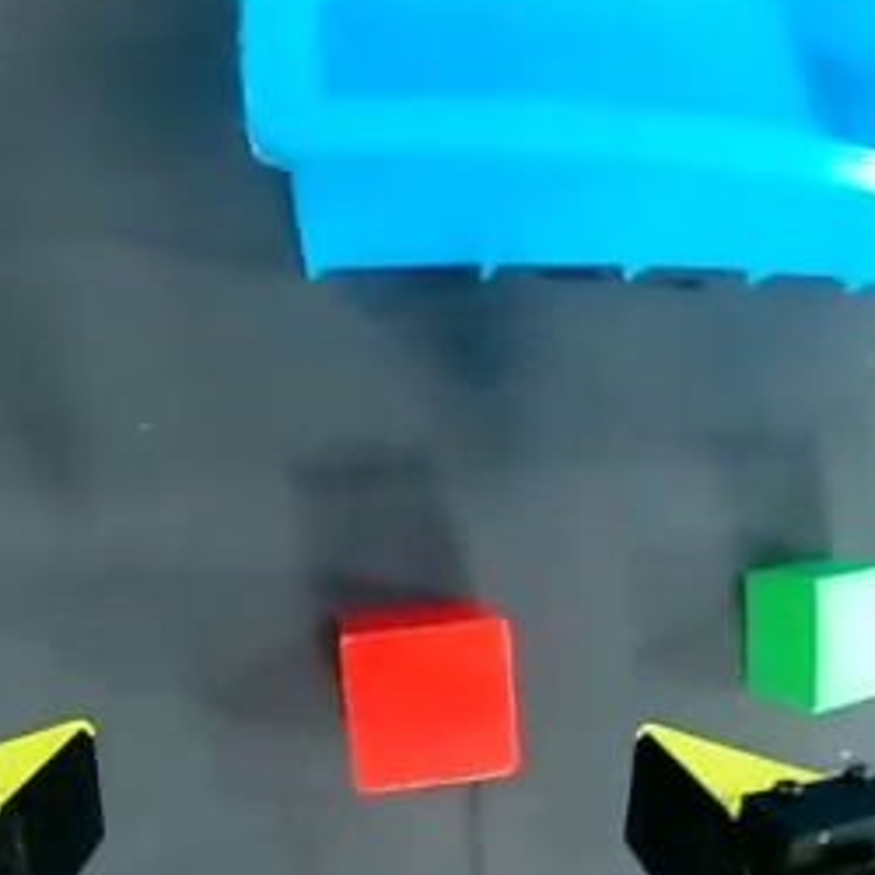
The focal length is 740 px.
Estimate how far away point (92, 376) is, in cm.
15.1
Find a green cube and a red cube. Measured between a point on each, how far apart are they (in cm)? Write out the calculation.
Green cube: pixel (831, 624), depth ≈ 12.6 cm
Red cube: pixel (425, 677), depth ≈ 12.3 cm
Gap in the image plane ≈ 8.5 cm
Depth gap = 12.6 − 12.3 = 0.3 cm
Total distance = √(gap in the image plane² + depth gap²) = √(8.5² + 0.3²) = 8.5 cm
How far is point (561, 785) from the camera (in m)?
0.148
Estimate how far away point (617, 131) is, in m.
0.087
